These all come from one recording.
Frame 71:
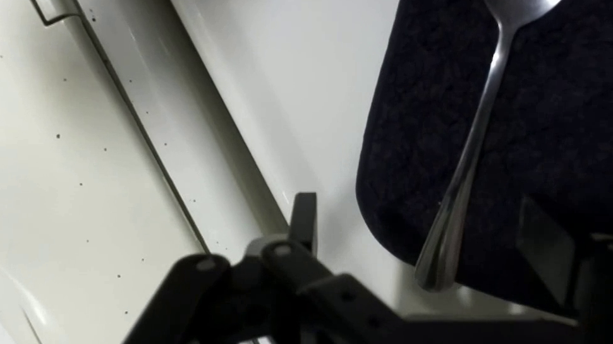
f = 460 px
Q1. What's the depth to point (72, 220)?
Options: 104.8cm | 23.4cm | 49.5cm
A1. 23.4cm

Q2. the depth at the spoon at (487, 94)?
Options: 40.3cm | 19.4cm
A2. 19.4cm

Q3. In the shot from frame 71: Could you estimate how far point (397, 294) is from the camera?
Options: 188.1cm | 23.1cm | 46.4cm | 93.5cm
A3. 23.1cm

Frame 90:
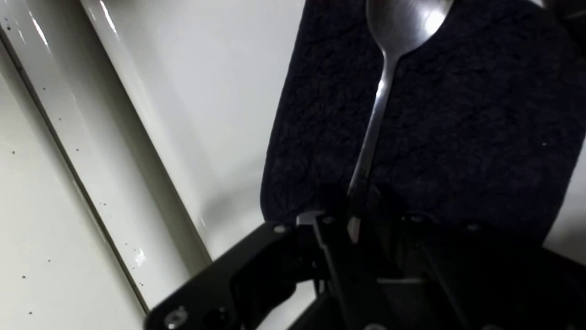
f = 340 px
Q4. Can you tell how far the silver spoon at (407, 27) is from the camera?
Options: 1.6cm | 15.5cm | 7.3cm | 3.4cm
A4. 15.5cm

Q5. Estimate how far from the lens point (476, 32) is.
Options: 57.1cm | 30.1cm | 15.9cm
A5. 15.9cm

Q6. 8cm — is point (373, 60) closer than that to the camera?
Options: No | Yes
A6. No

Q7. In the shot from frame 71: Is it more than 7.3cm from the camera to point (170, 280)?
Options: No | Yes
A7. Yes

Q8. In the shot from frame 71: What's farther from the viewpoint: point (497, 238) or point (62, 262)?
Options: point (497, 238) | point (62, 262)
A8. point (62, 262)

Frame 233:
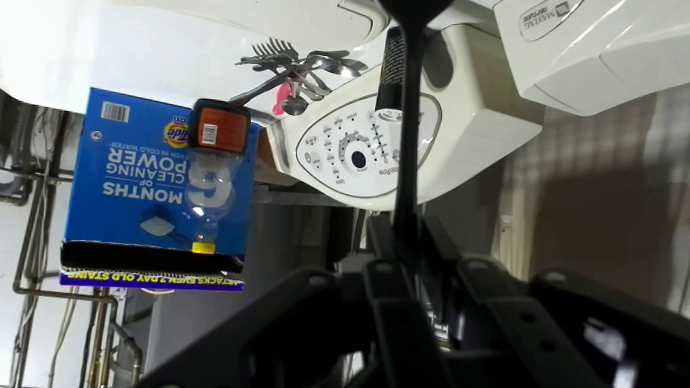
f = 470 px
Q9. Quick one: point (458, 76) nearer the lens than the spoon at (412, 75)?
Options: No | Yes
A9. No

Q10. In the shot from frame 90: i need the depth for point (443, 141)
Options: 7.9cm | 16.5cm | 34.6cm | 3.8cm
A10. 16.5cm

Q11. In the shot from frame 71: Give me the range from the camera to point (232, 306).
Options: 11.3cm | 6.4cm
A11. 11.3cm

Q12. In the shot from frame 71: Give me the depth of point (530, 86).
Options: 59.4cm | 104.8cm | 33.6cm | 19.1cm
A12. 19.1cm

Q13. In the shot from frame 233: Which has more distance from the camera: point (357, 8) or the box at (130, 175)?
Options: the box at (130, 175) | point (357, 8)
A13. the box at (130, 175)

